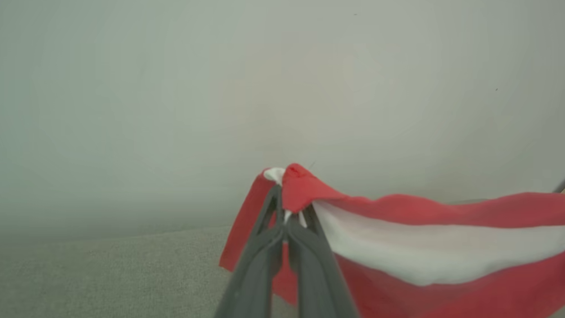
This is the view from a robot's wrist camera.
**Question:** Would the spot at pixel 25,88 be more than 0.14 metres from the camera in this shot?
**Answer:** Yes.

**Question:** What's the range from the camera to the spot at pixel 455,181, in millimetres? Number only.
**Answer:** 745

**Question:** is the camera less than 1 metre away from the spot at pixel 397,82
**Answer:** Yes.

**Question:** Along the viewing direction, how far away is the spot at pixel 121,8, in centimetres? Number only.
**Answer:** 30.3

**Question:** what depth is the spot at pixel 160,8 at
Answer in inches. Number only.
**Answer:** 12.5

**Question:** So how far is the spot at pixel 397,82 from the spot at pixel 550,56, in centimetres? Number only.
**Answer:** 44.6

